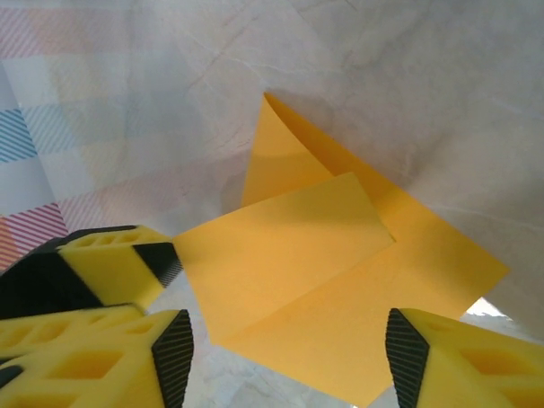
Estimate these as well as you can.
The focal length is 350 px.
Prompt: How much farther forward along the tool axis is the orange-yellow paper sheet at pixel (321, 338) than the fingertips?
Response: In the gripper's forward direction, the gap from the tips to the orange-yellow paper sheet at pixel (321, 338) measures 39 millimeters.

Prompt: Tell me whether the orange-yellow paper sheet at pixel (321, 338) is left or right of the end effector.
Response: Relative to the gripper, the orange-yellow paper sheet at pixel (321, 338) is on the right.

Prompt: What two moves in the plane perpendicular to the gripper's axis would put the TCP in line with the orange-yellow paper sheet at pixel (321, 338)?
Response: To line the gripper up with the orange-yellow paper sheet at pixel (321, 338) in its own frame, it should move 15 millimeters to the right and 49 millimeters down.

